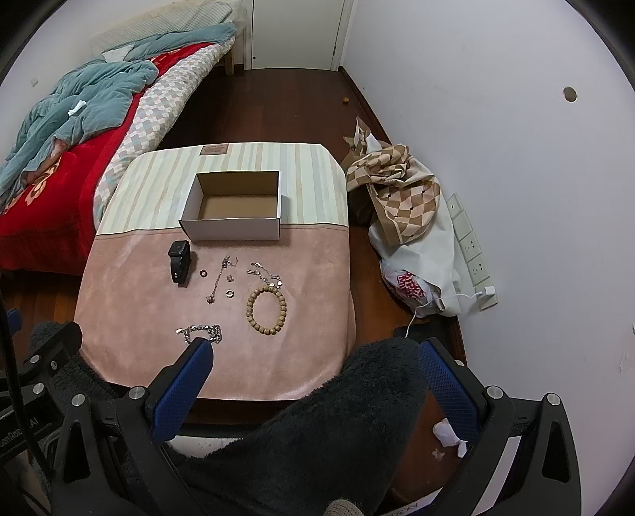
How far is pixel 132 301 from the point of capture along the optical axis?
0.370 m

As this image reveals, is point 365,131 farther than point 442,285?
Yes

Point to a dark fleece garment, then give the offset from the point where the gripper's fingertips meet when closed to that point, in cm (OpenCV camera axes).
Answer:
(317,429), offset (0.1, 17.1, 14.1)

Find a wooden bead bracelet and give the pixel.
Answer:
(266,310)

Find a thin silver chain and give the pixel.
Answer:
(219, 278)

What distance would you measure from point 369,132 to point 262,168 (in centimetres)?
72.1

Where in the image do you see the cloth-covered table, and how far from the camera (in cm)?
(309, 326), 40.4 cm

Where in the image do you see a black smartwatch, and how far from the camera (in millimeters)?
(179,260), 375 millimeters

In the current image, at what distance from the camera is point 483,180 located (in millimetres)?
647

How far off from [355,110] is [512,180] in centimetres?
139.7

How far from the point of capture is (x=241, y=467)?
249mm

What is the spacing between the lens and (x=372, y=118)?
4.696 feet

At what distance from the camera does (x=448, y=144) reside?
787 mm

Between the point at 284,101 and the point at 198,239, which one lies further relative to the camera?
the point at 284,101

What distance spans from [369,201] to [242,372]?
783 millimetres

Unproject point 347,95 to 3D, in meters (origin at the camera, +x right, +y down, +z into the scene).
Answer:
(0.256, -1.444, 1.645)

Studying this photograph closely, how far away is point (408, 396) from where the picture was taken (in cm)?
28.6

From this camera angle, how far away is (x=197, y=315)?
38.3 centimetres

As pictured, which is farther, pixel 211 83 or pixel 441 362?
pixel 211 83

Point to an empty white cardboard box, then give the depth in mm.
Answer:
(232, 228), 414 mm

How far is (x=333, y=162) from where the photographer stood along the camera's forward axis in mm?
566

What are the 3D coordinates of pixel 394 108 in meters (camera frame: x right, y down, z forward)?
(0.454, -0.935, 1.140)

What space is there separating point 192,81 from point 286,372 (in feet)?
4.242
